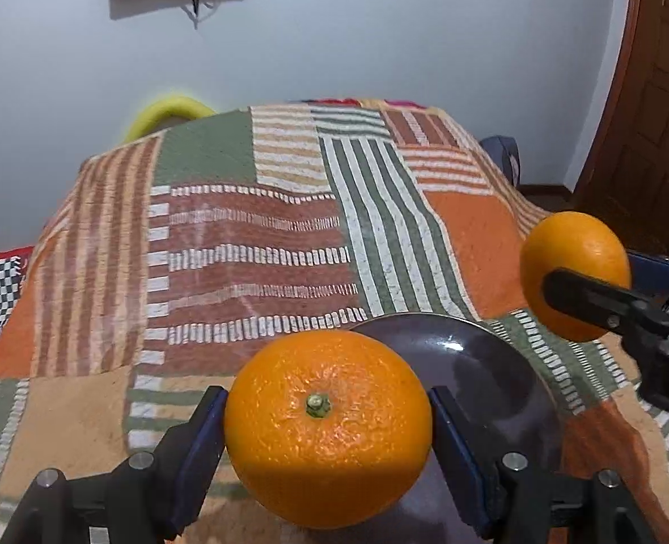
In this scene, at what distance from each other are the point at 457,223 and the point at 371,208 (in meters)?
0.10

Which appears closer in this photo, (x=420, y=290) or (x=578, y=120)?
(x=420, y=290)

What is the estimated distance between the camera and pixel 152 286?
11.00 inches

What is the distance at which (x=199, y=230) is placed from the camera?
0.982 feet

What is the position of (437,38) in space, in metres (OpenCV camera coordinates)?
(0.374, -0.863, 1.031)

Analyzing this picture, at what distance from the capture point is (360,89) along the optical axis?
1104mm

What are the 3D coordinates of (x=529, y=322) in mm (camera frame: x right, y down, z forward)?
(181, 43, 284)

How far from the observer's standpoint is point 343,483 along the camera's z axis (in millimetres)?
78

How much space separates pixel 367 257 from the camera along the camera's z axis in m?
0.34

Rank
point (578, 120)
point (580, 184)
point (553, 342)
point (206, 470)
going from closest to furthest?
point (206, 470) < point (553, 342) < point (578, 120) < point (580, 184)

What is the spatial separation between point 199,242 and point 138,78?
2.969ft

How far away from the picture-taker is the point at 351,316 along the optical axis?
294 millimetres

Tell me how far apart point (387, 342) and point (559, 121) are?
1.91m

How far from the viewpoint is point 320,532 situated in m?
0.15

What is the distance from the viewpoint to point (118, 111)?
0.86 metres

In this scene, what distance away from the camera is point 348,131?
448 millimetres

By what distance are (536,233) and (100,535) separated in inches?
11.98

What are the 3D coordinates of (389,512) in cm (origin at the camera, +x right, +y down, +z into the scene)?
(3.4, 14.1, 16.9)

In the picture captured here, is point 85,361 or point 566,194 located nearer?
point 85,361

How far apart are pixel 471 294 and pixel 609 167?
6.286 ft

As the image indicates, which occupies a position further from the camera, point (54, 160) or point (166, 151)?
point (54, 160)

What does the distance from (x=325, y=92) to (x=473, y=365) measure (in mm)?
1083

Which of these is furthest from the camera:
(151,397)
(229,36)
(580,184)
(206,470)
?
(580,184)
